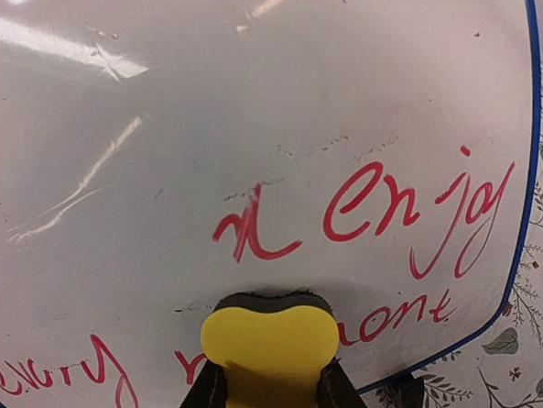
**Camera-wise, point column 466, row 71 or point column 468, row 373, which is closer?**
Point column 466, row 71

**Find the real distance, not the image one, between point column 485, row 160 and point column 391, row 204.**
About 1.7 in

**Estimate the real-world distance between point column 468, row 373 and point column 322, row 193.**
About 6.9 in

**Please tell me the depth of point column 391, row 204 as seen from the camera.**
About 3.6 in

**Checking: how far is point column 300, row 251 from my camera right now?**
About 3.7 in

